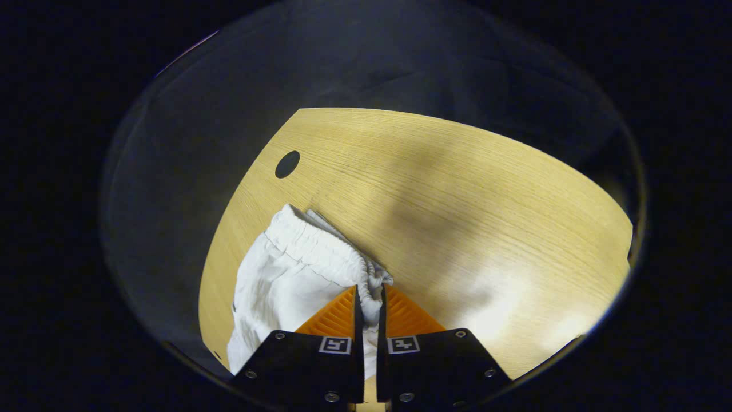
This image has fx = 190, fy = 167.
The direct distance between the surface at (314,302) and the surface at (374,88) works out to 512 millimeters.
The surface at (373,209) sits 173 millimeters from the camera.
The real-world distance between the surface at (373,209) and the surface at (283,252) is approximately 110 millimeters.
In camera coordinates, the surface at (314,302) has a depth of 147 millimeters.
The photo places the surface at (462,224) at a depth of 135 millimeters.
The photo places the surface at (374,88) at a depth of 376 millimeters.
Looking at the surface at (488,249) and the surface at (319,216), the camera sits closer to the surface at (488,249).
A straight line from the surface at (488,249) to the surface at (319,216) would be 165 millimeters long.
